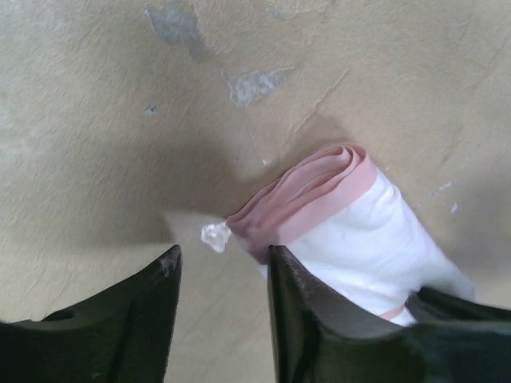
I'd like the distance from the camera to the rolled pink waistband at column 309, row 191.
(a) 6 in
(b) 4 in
(a) 6 in
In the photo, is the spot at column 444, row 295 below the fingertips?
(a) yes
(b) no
(a) yes
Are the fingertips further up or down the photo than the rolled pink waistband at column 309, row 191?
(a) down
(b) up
(a) down
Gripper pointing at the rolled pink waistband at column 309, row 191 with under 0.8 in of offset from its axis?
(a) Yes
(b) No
(b) No
